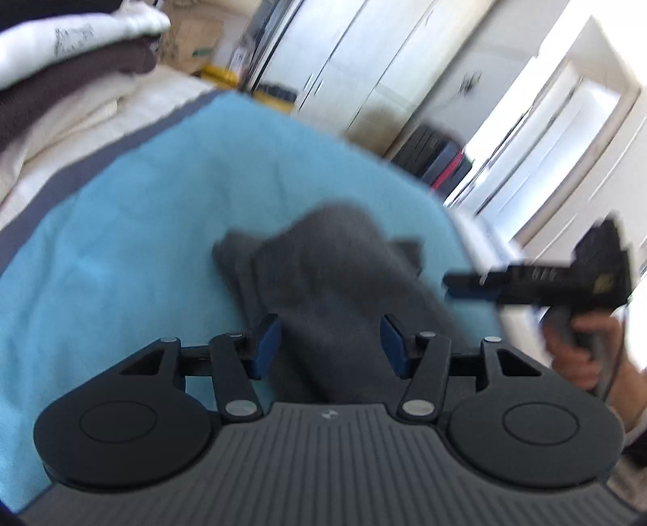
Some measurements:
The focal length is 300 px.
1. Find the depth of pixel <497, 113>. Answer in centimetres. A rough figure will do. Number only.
120
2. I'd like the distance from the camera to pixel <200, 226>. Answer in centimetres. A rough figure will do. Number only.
23
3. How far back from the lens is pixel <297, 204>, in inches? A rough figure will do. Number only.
13
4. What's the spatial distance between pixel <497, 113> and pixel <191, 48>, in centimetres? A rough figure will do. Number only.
150
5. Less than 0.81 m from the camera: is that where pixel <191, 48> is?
no
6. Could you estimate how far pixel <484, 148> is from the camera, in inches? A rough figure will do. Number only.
52
